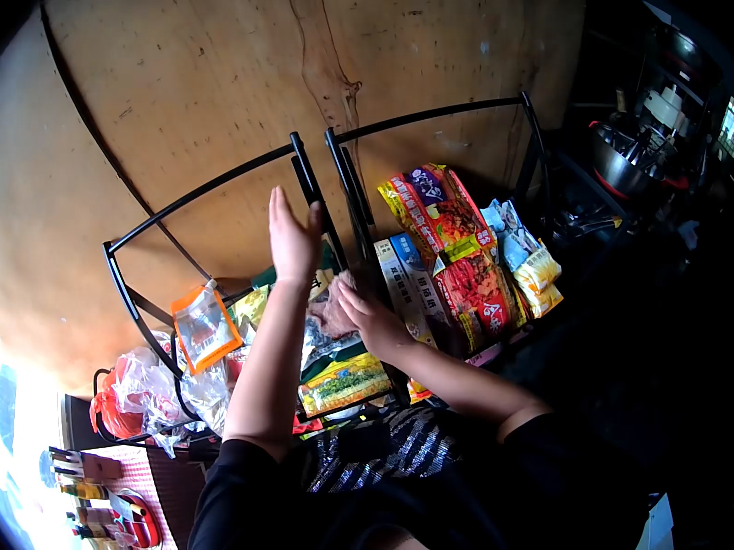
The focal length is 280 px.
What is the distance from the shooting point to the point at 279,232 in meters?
0.371

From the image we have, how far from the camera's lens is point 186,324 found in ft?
1.886

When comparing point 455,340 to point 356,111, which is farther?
point 455,340

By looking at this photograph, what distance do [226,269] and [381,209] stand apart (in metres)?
0.430

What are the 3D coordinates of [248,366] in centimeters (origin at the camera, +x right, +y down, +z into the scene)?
(-15.3, 11.7, 32.8)

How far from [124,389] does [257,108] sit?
2.370 feet

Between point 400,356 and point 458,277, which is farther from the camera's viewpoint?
point 458,277

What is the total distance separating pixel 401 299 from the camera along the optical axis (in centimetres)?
57.8

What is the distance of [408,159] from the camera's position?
62.8 centimetres

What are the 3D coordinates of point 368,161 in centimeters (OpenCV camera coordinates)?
(0.4, -25.1, 58.9)

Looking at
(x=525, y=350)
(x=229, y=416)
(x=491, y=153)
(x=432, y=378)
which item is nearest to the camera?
(x=229, y=416)

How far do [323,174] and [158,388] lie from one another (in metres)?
0.632

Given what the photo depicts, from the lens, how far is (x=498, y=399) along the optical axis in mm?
364

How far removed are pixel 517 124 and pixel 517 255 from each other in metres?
0.413

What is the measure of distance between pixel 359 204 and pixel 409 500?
0.422m

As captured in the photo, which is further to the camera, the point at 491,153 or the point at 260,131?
the point at 491,153

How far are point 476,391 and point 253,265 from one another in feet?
1.864

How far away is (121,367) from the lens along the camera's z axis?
1.827ft

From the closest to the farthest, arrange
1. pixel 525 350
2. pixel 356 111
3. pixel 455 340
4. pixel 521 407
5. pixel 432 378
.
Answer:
pixel 521 407
pixel 432 378
pixel 356 111
pixel 455 340
pixel 525 350

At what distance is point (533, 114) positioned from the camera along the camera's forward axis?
0.481 meters

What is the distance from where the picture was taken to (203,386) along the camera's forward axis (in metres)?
0.490

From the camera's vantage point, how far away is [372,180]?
0.624 m

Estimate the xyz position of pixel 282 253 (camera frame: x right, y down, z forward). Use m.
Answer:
(-0.114, -0.029, 0.368)
